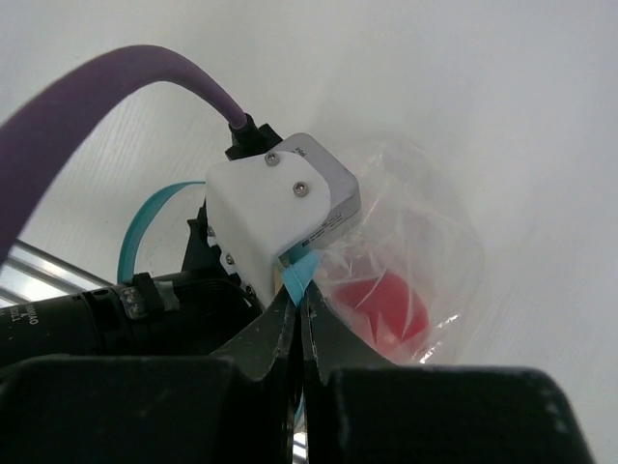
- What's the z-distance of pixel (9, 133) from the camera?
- about 50 mm
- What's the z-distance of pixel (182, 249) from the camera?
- about 334 mm
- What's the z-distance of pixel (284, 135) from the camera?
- about 325 mm
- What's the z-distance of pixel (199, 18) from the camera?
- about 314 mm
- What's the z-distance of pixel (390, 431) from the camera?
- about 30 mm
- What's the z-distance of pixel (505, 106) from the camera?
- about 326 mm
